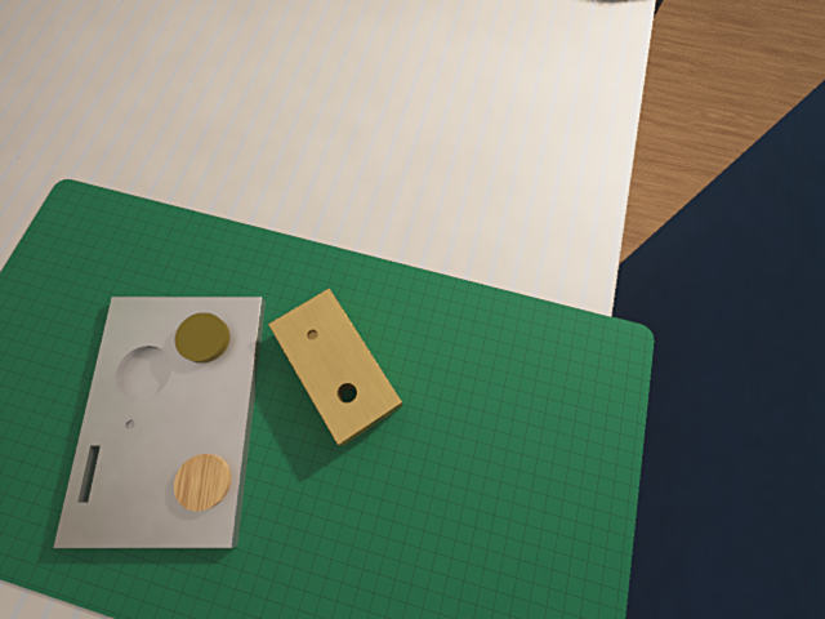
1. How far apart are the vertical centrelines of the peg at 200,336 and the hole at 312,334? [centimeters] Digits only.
10.1
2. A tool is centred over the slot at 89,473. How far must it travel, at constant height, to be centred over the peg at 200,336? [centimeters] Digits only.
13.9
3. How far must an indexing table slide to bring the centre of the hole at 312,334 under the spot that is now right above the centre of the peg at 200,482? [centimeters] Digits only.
14.7
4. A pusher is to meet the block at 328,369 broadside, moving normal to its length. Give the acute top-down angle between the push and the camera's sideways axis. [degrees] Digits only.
34
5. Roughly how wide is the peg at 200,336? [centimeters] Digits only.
4.5
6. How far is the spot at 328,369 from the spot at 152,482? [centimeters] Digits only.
17.0
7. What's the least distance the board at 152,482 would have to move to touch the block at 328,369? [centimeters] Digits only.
1.5
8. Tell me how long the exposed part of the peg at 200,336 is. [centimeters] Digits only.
1.0
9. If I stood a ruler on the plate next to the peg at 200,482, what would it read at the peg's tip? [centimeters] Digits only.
0.7
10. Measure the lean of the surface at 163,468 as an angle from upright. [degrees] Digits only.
90
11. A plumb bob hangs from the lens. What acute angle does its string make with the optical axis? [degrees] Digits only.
18
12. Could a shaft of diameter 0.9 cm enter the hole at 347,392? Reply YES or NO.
YES
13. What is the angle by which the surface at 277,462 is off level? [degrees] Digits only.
0
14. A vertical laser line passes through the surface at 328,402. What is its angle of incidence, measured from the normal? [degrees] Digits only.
0
